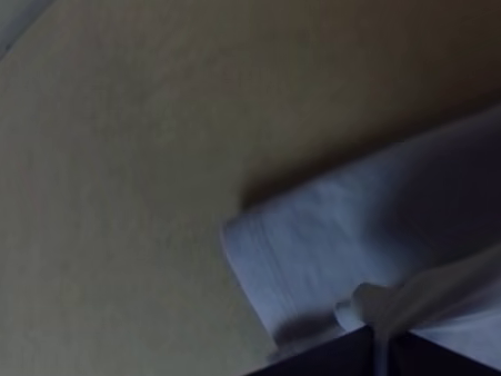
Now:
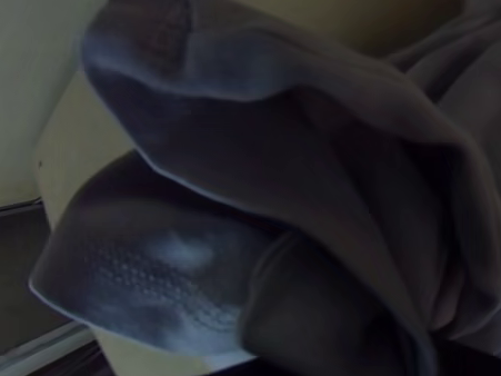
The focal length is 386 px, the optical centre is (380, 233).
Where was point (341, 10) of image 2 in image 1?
[375, 5]
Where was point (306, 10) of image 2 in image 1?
out of view
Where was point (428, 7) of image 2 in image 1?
[478, 18]
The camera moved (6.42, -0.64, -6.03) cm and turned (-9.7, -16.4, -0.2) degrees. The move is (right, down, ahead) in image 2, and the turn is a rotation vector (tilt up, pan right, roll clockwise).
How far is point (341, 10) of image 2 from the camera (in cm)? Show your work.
Match in image 1: (375, 5)
Lens distortion: too large to triangulate
Depth ≈ 19.7 cm
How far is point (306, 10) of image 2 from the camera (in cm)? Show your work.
Match in image 1: out of view, so can't triangulate
Depth ≈ 20.3 cm
